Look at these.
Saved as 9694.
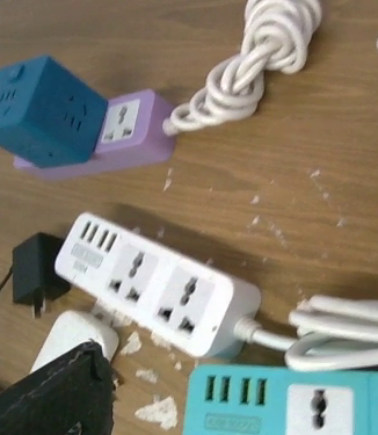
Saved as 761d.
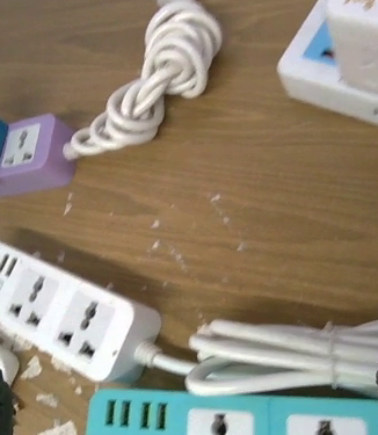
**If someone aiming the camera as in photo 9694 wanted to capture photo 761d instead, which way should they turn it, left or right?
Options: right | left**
right

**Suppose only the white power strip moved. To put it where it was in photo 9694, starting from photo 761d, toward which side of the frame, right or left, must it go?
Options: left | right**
right

